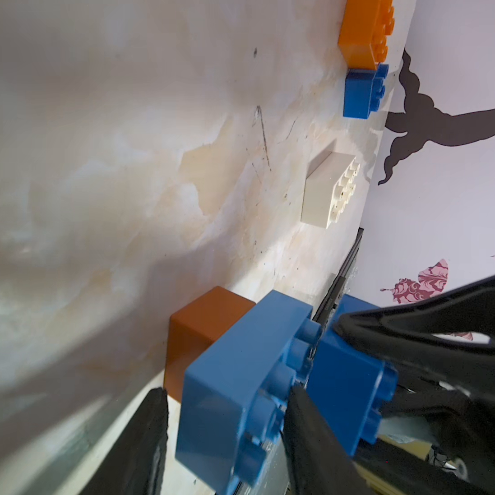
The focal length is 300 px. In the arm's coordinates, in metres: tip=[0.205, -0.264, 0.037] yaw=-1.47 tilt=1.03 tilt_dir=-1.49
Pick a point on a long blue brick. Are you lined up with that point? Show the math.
Long blue brick: pixel (222, 344)
Spot straight below the gripper: (176, 379)
Gap right in the image ≈ 0.006 m
Gap up in the image ≈ 0.019 m
Image right, in the arm's axes = (cos(yaw), sin(yaw)) = (cos(-1.47), sin(-1.47)) = (0.101, -0.995)
Image up, in the arm's axes = (-sin(yaw), cos(yaw)) = (0.995, 0.101)
Move = gap right × image right + gap up × image up = 0.006 × (0.101, -0.995) + 0.019 × (0.995, 0.101) = (0.020, -0.004) m
Target = tip + move = (0.205, -0.264) + (0.020, -0.004) = (0.225, -0.268) m
Length of the move = √(0.020² + (-0.004)²) = 0.02040 m
Lined up (within 0.02 m)? 0.02040 ≥ 0.02, so no
